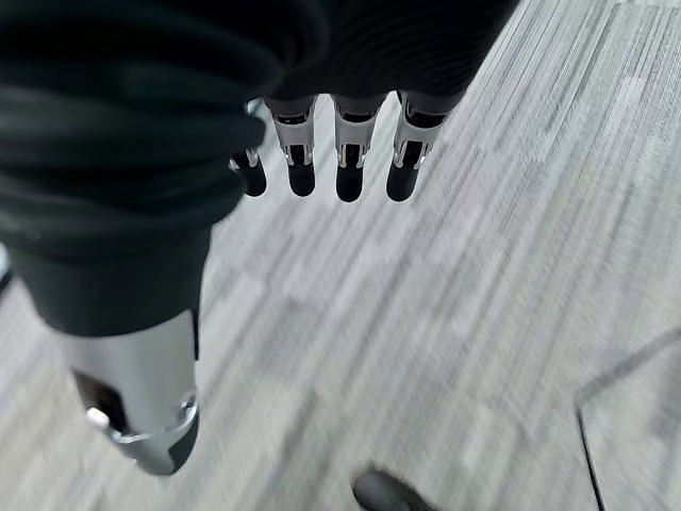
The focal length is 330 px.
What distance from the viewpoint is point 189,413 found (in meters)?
0.084

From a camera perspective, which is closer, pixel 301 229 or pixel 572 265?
pixel 572 265

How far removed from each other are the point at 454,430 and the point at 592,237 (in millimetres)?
457

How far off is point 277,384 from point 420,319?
1.102 ft

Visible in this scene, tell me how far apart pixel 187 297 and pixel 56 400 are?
114.3cm

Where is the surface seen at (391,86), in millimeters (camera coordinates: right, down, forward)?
(18, -49, 89)

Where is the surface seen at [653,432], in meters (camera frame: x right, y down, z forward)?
(0.538, 0.260, 0.531)

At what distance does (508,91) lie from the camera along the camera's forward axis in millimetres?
807

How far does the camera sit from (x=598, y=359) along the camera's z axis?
584 millimetres

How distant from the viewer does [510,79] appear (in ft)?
2.685

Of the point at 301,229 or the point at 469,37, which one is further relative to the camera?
the point at 301,229

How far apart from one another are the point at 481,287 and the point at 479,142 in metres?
0.358

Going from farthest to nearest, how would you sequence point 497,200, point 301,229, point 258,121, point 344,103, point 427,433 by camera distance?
point 301,229
point 497,200
point 427,433
point 344,103
point 258,121

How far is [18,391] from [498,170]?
1.406 metres

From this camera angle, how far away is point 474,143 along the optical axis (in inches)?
30.92

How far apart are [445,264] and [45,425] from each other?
1.105 metres

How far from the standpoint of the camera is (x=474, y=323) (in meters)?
0.655

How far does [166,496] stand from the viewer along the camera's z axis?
2.358 feet

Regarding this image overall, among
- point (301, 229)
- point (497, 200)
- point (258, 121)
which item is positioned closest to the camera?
point (258, 121)

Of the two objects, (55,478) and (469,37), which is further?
(55,478)

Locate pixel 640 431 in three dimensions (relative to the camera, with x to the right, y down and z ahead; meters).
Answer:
(0.519, 0.260, 0.537)

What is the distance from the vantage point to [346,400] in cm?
67.0

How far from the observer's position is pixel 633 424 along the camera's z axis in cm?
54.2
